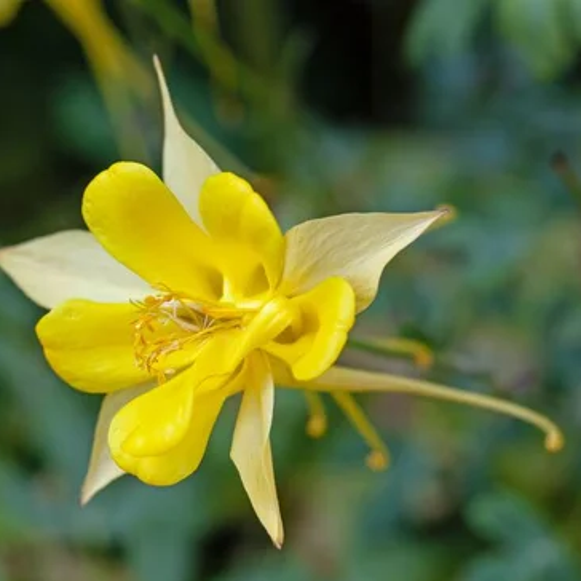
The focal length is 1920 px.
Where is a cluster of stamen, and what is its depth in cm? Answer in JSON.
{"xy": [176, 328], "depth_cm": 25.9}
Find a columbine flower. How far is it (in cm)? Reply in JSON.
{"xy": [211, 315], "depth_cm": 25.6}
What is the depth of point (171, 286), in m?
0.26
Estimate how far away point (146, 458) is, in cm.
24.5
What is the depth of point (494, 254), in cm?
33.6
